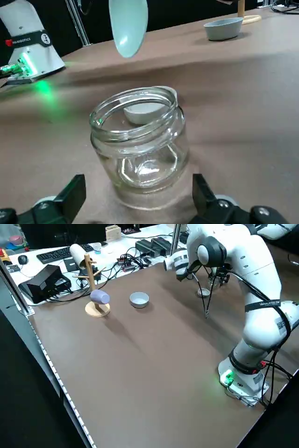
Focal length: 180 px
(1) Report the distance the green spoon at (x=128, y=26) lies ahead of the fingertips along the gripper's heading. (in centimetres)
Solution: 23.2 cm
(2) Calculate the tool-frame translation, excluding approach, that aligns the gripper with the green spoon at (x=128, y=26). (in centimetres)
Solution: 3.6 cm left; 20.4 cm up
